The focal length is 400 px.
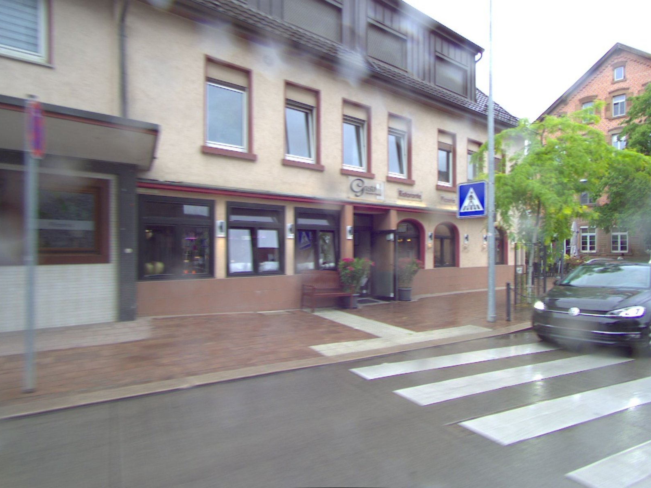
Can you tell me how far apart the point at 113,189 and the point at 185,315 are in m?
2.71

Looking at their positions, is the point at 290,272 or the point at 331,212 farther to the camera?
the point at 331,212

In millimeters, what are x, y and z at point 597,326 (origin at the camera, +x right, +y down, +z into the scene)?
(4171, 1216, 5941)

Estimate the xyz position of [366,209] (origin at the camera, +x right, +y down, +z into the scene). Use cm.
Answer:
(129, -103, 1238)

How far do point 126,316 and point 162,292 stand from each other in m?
0.84

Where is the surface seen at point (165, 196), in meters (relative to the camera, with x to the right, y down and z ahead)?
(-3.25, -0.94, 8.33)

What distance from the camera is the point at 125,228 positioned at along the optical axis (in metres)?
7.50

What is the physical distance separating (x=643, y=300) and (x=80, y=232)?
9.37m

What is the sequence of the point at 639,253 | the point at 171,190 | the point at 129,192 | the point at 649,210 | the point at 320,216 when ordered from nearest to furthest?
the point at 129,192
the point at 171,190
the point at 320,216
the point at 649,210
the point at 639,253

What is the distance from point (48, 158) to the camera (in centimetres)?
679

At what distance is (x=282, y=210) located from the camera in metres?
10.0

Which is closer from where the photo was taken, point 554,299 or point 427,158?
point 554,299

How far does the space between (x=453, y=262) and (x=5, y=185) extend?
12.9 metres

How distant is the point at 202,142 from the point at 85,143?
8.17ft

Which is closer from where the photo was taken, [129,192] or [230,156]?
[129,192]

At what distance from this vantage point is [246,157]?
31.1 feet

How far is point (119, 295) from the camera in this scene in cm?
744

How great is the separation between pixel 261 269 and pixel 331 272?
196 centimetres

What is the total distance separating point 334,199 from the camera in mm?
10798

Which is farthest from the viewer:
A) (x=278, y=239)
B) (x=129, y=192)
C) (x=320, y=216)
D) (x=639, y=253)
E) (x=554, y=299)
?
(x=639, y=253)

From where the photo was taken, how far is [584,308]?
237 inches

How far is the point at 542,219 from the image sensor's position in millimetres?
10226

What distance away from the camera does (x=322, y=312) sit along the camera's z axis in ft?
30.3
